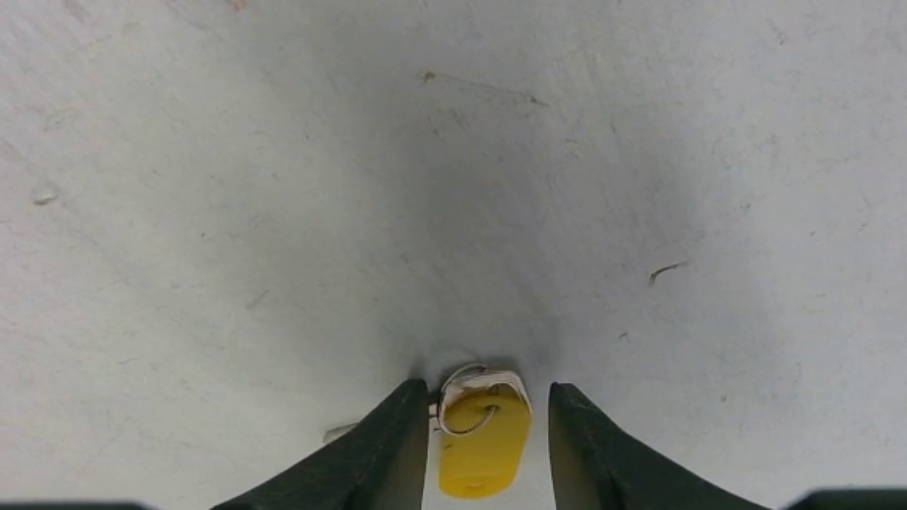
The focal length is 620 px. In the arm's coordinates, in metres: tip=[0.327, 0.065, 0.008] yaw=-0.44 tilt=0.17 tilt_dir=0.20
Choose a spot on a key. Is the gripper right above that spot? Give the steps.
Key: pixel (480, 446)
Where the gripper would land: (485, 389)
Offset right in the image ≈ -0.002 m
Offset up in the image ≈ -0.019 m
Image right, in the arm's axes = (cos(yaw), sin(yaw)) = (cos(-0.44), sin(-0.44)) = (0.905, -0.426)
Image up, in the arm's axes = (-sin(yaw), cos(yaw)) = (0.426, 0.905)
Move = offset right × image right + offset up × image up = -0.002 × (0.905, -0.426) + (-0.019) × (0.426, 0.905) = (-0.010, -0.016) m
Goal = tip + move = (0.327, 0.065) + (-0.010, -0.016) = (0.317, 0.049) m
Length of the move = √((-0.010)² + (-0.016)²) = 0.019 m
Lined up (within 0.02 m)? 0.019 < 0.02, so yes
